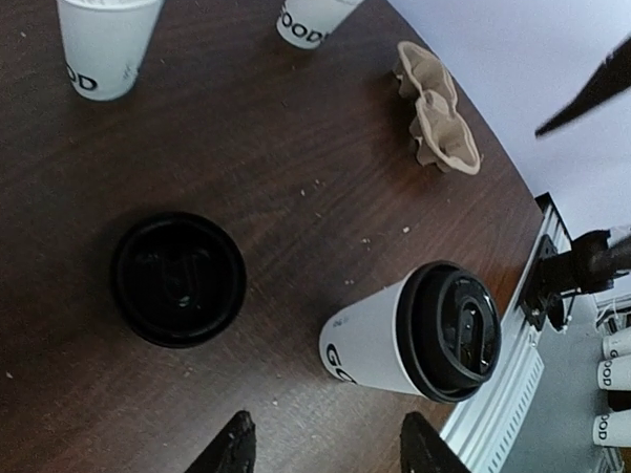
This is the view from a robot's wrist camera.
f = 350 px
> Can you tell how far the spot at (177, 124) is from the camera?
282 mm
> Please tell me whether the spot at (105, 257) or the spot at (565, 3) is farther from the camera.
The spot at (565, 3)
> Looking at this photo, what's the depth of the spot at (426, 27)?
613 mm
